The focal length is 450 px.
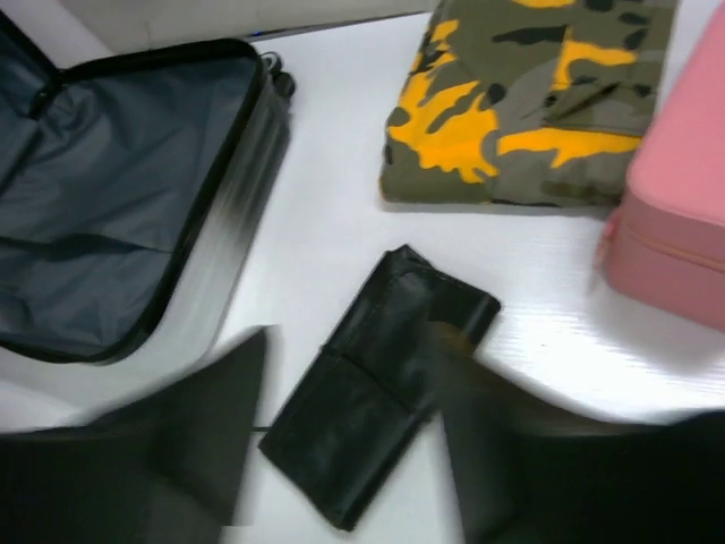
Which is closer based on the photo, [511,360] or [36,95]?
[511,360]

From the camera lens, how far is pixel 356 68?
61.1cm

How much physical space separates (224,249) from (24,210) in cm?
37.7

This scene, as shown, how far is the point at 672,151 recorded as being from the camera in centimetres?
27.0

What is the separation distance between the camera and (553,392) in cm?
36.2

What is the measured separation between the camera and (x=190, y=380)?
0.317 ft

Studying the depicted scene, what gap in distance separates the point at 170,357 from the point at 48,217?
0.361m

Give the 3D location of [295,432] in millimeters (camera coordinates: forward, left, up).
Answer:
(399, 62, -140)

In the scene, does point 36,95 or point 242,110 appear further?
point 36,95

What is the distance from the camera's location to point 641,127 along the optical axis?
15.54 inches

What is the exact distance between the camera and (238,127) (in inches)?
18.25

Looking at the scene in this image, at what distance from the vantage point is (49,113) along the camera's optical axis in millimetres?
656

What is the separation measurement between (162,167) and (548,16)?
50.9 centimetres

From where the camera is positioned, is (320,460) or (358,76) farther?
(358,76)

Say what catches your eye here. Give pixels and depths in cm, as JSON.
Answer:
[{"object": "pouch", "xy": [380, 391], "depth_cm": 38.7}]

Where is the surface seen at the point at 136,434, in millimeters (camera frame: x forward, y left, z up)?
(61, 32, -22)

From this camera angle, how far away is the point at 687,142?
10.62 inches

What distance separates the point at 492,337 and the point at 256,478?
0.321m
